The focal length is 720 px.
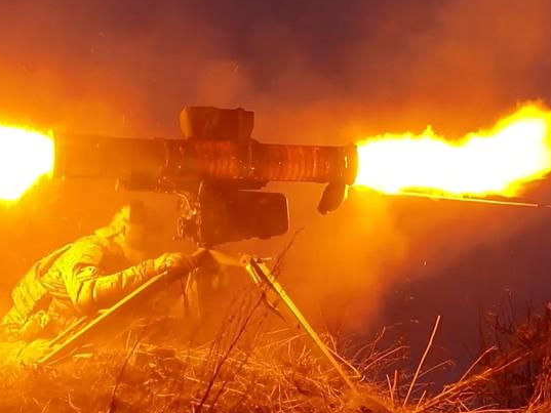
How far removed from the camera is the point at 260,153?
14.8ft

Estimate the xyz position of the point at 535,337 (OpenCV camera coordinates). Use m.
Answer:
(3.34, 1.69, 9.25)

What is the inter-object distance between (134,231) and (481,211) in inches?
328

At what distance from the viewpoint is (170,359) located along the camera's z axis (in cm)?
445

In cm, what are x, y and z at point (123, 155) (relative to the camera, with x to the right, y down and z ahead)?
(-87, -29, 416)

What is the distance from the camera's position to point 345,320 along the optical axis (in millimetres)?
9260

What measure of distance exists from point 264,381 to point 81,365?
1188 millimetres

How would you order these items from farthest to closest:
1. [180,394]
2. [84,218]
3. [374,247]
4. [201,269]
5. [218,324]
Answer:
[374,247], [84,218], [218,324], [201,269], [180,394]

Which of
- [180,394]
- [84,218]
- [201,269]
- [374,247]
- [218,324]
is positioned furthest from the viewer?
[374,247]

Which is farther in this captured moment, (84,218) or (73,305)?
(84,218)

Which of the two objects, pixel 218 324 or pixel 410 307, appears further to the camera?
pixel 410 307

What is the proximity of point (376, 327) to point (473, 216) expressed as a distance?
3128 millimetres

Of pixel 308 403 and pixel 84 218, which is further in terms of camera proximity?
pixel 84 218

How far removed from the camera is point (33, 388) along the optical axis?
423 centimetres

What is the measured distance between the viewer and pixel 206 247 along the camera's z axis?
4.55m

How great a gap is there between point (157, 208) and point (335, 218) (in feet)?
9.38

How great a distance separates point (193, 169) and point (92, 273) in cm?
125

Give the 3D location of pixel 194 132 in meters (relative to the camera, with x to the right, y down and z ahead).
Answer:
(-0.51, -0.46, 4.52)

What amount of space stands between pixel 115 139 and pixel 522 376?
8.71 metres

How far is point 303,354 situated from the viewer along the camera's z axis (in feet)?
15.6

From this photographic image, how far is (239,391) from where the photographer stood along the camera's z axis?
4.18m

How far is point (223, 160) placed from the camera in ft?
14.5

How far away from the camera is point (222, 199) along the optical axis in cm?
448
